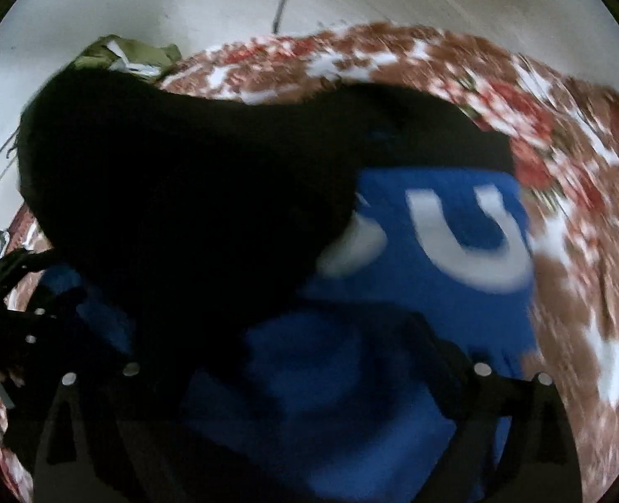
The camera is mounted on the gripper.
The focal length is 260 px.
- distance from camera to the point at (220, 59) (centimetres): 54.0
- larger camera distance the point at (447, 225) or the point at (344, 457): point at (447, 225)
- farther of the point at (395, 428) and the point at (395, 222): point at (395, 222)
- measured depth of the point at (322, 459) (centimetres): 10.1
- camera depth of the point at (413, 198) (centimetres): 18.4
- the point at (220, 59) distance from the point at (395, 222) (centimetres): 71.4
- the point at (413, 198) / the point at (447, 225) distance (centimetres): 3.6
